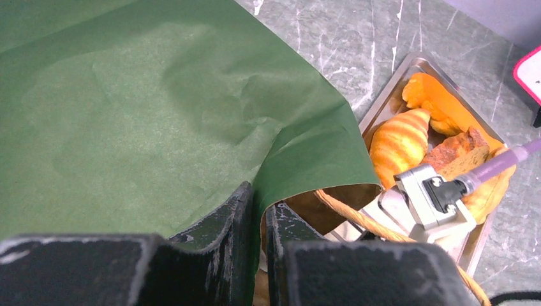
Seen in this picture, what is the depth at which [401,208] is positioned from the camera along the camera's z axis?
374 millimetres

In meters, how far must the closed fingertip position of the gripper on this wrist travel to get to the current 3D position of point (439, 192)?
0.12

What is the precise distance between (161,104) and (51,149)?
0.10 metres

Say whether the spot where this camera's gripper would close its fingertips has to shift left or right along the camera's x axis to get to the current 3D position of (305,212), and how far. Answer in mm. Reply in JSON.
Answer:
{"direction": "right", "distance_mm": 27}

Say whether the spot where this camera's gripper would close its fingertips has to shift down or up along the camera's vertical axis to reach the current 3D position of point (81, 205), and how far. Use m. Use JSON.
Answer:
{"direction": "down", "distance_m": 0.026}

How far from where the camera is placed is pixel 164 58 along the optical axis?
10.74 inches

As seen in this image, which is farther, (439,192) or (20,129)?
(20,129)

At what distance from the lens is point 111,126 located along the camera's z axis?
0.831 ft

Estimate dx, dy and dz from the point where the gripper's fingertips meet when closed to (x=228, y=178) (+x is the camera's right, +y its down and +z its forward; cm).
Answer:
(-3.3, 0.5, 11.3)

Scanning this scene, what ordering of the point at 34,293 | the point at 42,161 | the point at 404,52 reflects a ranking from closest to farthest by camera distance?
the point at 34,293 → the point at 42,161 → the point at 404,52

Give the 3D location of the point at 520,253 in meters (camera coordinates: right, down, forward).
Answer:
(0.397, 0.156, 0.431)

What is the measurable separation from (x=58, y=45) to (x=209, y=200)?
205 millimetres

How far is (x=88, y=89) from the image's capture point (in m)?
0.26

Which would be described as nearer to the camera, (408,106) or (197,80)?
(197,80)

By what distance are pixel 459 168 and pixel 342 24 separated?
264 mm

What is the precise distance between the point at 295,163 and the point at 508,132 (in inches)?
21.59

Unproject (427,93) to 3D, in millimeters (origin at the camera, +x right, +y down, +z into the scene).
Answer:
(226, -88, 391)

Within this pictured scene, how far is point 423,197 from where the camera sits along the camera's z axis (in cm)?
18.3

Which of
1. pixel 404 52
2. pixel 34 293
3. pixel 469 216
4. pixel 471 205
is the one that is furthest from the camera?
pixel 404 52

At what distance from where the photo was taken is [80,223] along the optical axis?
0.756ft

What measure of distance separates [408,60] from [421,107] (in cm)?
8.3

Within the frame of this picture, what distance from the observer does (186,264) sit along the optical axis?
0.131 ft

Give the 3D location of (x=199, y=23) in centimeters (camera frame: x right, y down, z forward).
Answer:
(-7.2, -13.3, 27.9)

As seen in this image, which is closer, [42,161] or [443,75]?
[42,161]

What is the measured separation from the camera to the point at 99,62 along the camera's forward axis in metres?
0.26

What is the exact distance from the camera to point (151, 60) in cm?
27.1

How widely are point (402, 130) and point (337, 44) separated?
15.5cm
